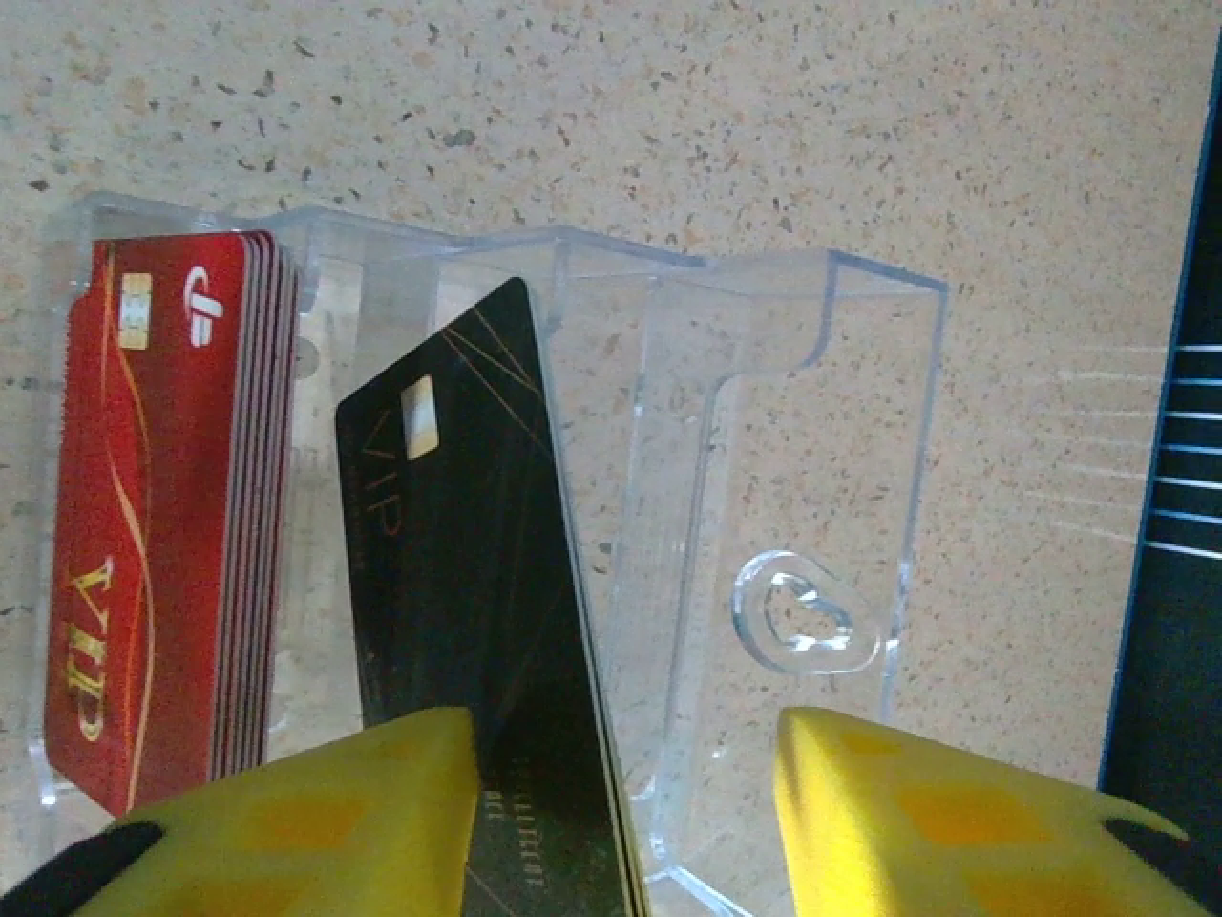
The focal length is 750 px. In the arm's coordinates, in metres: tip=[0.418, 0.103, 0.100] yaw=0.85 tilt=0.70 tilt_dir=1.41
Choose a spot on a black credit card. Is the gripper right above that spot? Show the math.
Black credit card: pixel (461, 549)
Going straight down, the gripper lands at: (391, 590)
Gap right in the picture ≈ -0.013 m, after correcting for the viewing angle (in raw pixels, the point is right of the landing spot)
Gap up in the picture ≈ 0.023 m
Picture right, in the arm's axes = (cos(yaw), sin(yaw)) = (cos(0.85), sin(0.85)) = (0.660, 0.751)
Picture up, in the arm's axes = (-sin(yaw), cos(yaw)) = (-0.751, 0.660)
Move = gap right * picture right + gap up * picture up = -0.013 * (0.660, 0.751) + 0.023 * (-0.751, 0.660) = (-0.026, 0.005) m
Target = tip + move = (0.418, 0.103) + (-0.026, 0.005) = (0.392, 0.108) m
Distance to move = sqrt((-0.026)^2 + 0.005^2) = 0.026 m
Lined up (within 0.02 m)? 0.026 >= 0.02, so no
